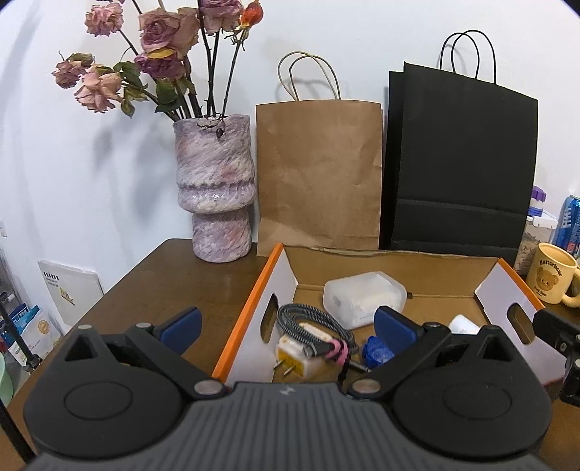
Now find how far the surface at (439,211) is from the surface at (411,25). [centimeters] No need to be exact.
approx. 35 centimeters
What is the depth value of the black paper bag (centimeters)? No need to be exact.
approx. 33 centimeters
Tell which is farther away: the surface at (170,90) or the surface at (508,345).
the surface at (170,90)
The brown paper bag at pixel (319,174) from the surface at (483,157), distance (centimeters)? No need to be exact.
approx. 27 centimeters
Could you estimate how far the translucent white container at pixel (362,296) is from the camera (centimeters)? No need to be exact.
approx. 30 centimeters
